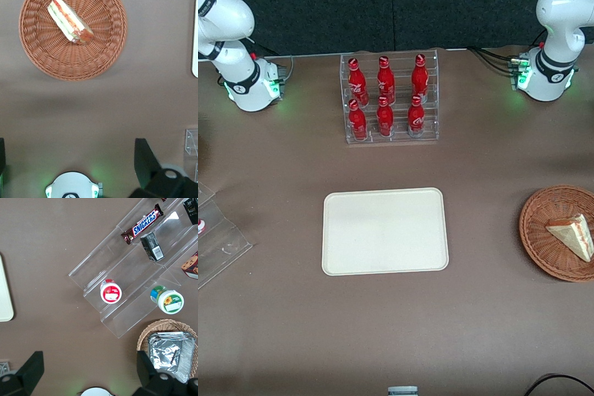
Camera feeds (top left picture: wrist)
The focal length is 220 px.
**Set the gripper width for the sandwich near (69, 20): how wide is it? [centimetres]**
About 5 centimetres.

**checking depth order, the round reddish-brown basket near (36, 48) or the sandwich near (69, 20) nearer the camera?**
The sandwich is closest.

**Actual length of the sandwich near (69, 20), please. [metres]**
close to 0.15 metres

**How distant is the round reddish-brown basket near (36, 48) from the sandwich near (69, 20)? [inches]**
Roughly 6 inches in a straight line.

